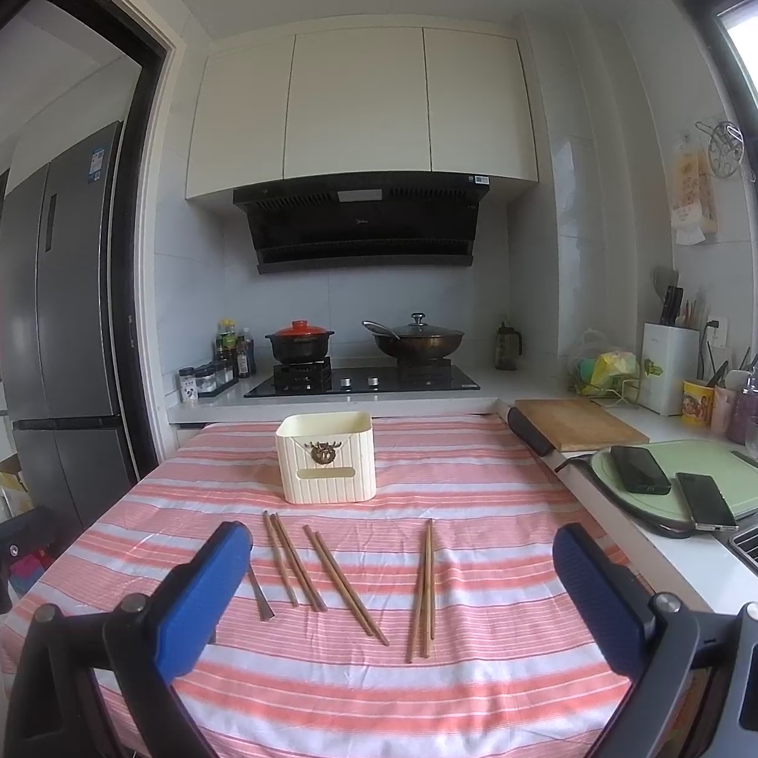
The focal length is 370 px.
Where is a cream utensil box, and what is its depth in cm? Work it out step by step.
Position in the image: (327, 464)
Edges: (279, 461), (373, 455)
Size in pixels = √((373 - 279)² + (461 - 455)²) = 94 px
Real size ≈ 15.8 cm
Distance from the camera = focal length · real size / size in pixels = 370 · 15.8 / 94 = 62.2 cm
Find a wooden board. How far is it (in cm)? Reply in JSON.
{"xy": [574, 426], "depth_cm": 72.8}
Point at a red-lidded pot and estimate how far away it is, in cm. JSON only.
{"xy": [301, 342], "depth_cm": 122.1}
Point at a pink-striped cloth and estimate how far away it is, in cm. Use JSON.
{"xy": [514, 691], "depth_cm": 25.6}
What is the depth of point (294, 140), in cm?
97.1
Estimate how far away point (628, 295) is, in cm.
93.5
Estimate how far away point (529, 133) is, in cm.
98.4
